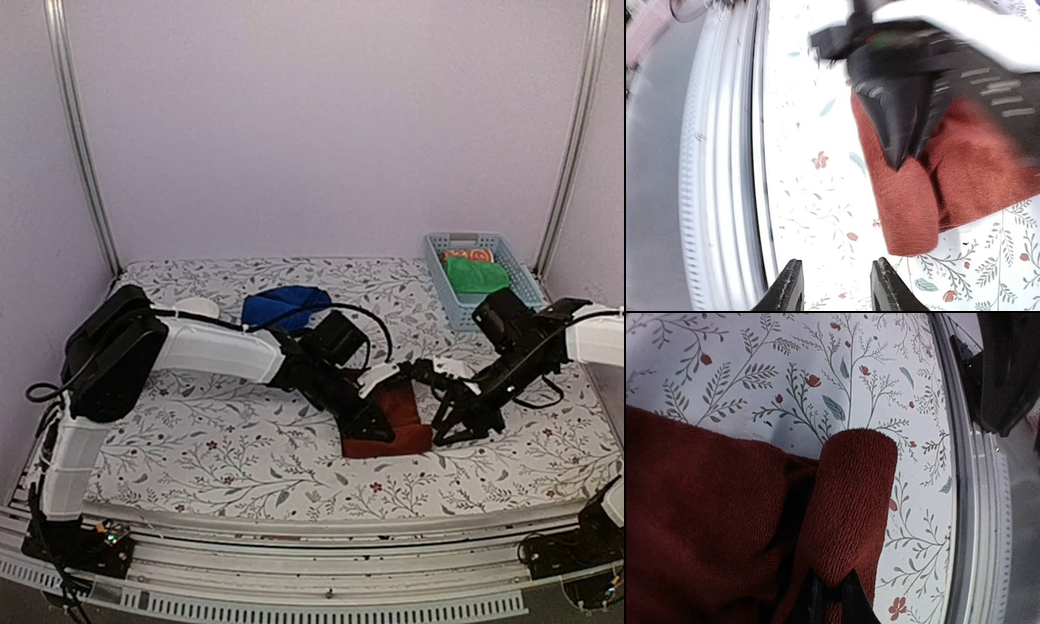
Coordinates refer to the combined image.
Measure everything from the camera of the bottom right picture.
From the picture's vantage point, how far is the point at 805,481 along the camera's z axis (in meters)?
0.115

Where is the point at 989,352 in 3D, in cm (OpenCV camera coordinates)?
(5.7, -4.0, 5.8)

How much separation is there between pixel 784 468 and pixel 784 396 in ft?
0.190

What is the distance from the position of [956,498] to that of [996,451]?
0.516 feet

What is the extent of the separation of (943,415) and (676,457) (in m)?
0.248

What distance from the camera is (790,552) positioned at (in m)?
0.102

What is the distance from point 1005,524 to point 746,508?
12.75 inches

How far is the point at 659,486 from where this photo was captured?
3.28 inches

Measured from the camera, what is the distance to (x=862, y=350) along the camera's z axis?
0.629 feet

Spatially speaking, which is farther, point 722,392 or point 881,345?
point 881,345

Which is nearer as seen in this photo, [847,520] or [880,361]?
[847,520]

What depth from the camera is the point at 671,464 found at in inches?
3.52

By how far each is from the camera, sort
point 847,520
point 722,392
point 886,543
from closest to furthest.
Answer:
point 847,520
point 722,392
point 886,543

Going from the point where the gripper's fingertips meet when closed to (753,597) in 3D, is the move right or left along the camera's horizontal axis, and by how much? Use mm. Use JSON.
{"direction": "left", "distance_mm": 38}

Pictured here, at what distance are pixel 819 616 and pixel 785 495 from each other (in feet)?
0.193

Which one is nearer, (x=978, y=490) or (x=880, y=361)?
(x=880, y=361)

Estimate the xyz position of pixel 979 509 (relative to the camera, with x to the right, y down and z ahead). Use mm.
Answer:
(172, 51, 213)

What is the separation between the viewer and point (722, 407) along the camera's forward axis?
0.121m

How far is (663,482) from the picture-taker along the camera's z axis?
8.5 cm

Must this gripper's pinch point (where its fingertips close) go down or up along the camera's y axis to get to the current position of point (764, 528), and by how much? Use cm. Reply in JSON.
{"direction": "up", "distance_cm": 2.2}

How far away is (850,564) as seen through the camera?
7.9cm

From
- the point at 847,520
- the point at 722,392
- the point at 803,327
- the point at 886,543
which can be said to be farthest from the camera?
the point at 803,327

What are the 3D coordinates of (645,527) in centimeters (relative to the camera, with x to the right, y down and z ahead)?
(-8.5, 2.8, 7.3)

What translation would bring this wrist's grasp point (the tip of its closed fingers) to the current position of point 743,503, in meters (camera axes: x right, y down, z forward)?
(-0.042, -0.034, 0.004)

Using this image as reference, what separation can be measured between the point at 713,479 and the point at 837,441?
0.063 meters

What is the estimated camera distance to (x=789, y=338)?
158 millimetres

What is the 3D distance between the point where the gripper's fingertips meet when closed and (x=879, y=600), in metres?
0.065
